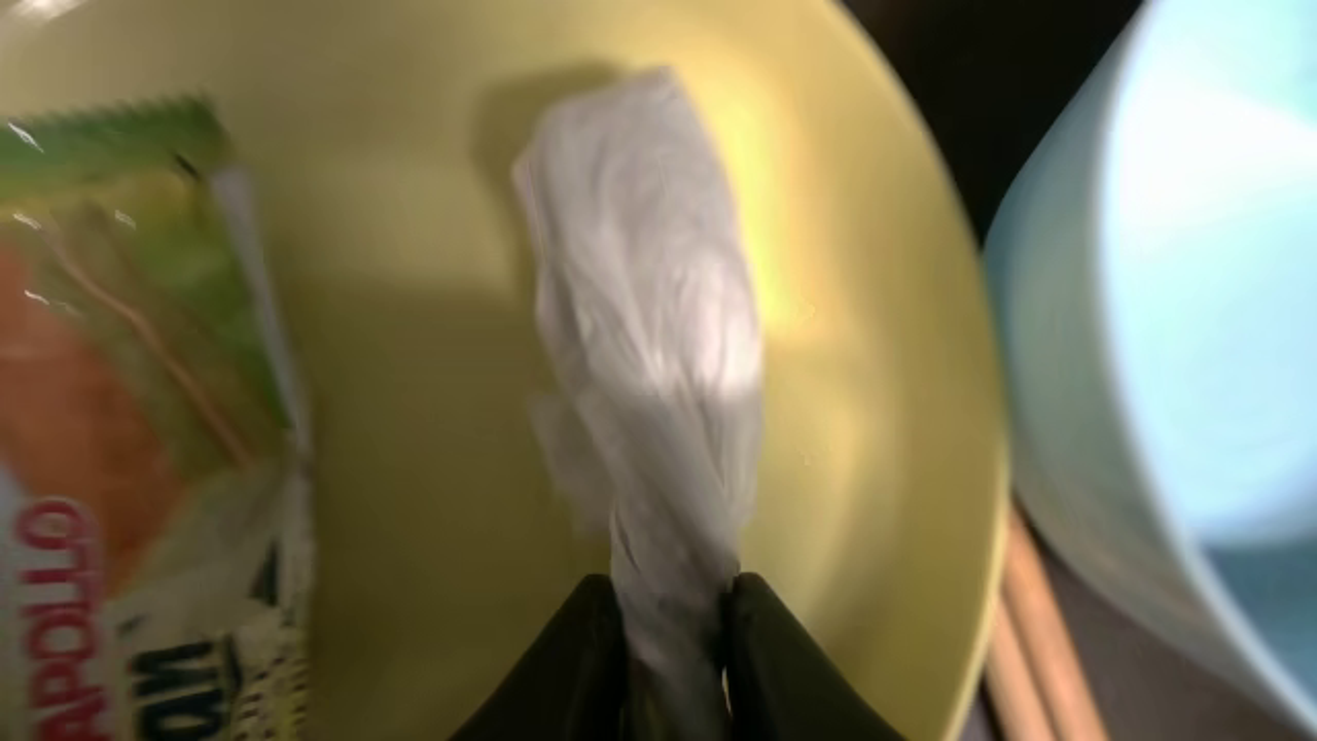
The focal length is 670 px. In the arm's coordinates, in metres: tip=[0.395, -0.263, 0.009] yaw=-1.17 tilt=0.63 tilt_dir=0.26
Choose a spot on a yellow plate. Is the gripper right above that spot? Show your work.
Yellow plate: pixel (381, 93)
Spot straight below the gripper: (656, 608)
Error right in the image ≈ -0.046 m
Error up in the image ≈ 0.081 m
Image right, in the arm's axes = (cos(yaw), sin(yaw)) = (cos(-1.17), sin(-1.17)) = (0.390, -0.921)
Image up, in the arm's axes = (-sin(yaw), cos(yaw)) = (0.921, 0.390)
Move = error right * image right + error up * image up = -0.046 * (0.390, -0.921) + 0.081 * (0.921, 0.390) = (0.057, 0.074) m
New position = tip + move = (0.395, -0.263) + (0.057, 0.074) = (0.452, -0.189) m
Length of the move = sqrt(0.057^2 + 0.074^2) = 0.093 m
Lined up (within 0.02 m)? 0.093 >= 0.02, so no
